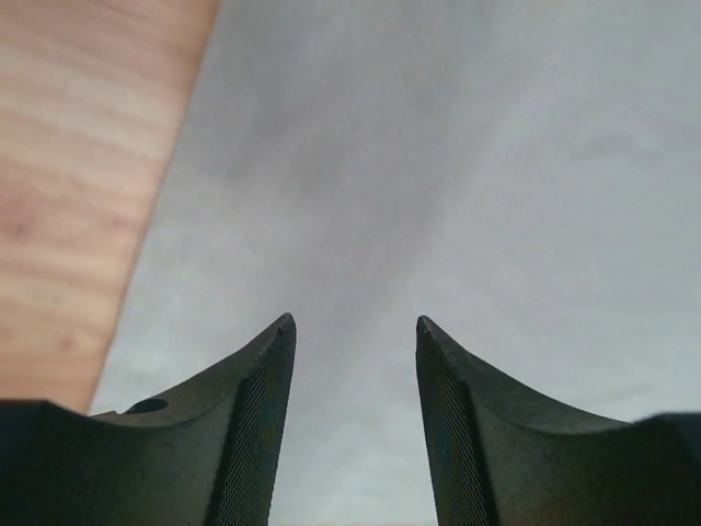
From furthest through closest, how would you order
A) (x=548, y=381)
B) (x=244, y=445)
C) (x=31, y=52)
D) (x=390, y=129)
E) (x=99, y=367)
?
(x=548, y=381) → (x=99, y=367) → (x=390, y=129) → (x=31, y=52) → (x=244, y=445)

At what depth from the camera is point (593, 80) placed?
185mm

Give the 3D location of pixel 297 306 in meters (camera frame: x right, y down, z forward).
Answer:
(-0.030, 0.020, 0.212)

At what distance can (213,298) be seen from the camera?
197mm

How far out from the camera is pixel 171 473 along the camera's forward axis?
0.175ft

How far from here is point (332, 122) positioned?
0.548ft

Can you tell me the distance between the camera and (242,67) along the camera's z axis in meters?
0.149

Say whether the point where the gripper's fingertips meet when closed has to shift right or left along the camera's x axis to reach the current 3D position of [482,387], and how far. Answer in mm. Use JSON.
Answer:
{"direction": "right", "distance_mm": 26}

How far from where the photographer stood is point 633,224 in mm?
241

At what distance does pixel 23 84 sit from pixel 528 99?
0.187 meters

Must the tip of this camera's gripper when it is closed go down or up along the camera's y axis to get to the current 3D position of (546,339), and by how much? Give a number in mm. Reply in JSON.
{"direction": "down", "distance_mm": 27}

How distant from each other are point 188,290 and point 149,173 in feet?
0.183

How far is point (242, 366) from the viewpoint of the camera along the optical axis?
96 mm

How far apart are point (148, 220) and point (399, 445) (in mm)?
227

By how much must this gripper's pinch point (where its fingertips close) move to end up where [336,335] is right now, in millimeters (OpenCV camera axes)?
(-10, 17, 80)

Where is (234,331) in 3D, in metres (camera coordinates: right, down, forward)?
(-0.061, 0.032, 0.210)

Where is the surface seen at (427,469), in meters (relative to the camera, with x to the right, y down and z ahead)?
(0.054, 0.159, 0.332)

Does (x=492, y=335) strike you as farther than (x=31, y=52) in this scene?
Yes

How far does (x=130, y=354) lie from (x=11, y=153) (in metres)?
0.099

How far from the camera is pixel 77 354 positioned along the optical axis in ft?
0.639

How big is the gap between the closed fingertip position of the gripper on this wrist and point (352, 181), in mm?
66

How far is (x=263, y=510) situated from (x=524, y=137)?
0.581 feet

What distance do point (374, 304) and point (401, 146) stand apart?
0.274 ft

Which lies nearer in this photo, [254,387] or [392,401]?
[254,387]

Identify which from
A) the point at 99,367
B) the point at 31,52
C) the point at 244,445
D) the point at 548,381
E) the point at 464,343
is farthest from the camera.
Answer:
the point at 548,381

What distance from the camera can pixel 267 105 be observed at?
0.157 meters

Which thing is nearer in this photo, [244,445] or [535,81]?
[244,445]
